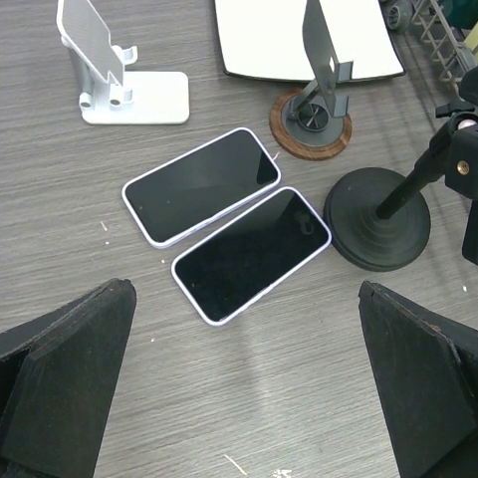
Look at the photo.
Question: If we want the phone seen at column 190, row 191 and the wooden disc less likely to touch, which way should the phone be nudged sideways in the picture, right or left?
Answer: left

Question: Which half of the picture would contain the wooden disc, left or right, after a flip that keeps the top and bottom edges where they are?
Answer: left

